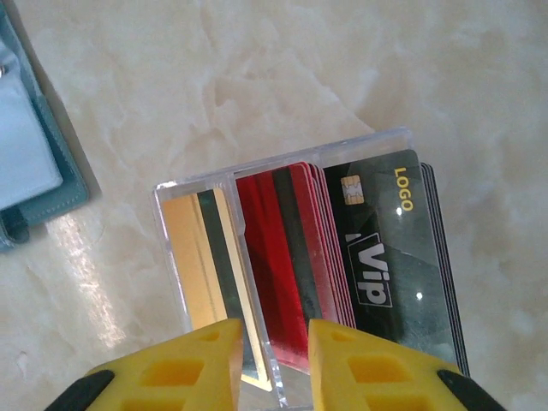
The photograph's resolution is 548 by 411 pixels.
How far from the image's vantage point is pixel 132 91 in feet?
0.582

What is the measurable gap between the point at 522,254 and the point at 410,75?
0.117 metres

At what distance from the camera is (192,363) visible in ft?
0.229

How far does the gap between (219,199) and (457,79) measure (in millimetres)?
143

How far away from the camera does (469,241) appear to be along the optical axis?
185mm

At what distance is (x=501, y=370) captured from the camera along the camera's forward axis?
0.191 metres

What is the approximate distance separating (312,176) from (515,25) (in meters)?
0.152

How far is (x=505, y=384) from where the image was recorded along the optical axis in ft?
0.628

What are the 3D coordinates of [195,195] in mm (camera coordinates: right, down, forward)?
(-34, -6, 147)

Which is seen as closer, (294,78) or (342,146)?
(342,146)

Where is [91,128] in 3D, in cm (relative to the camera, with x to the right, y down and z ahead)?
(-9.8, -4.3, 17.9)

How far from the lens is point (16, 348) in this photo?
0.187 m

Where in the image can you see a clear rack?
(282, 157)

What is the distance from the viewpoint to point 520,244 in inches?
7.30

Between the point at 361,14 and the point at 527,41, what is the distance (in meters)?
0.090

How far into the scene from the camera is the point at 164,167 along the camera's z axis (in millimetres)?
181

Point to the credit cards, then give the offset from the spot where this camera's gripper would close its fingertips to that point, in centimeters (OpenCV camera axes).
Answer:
(308, 258), offset (1.2, -1.7, 3.5)

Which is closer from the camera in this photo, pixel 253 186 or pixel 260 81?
pixel 253 186

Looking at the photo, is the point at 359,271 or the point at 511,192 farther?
the point at 511,192
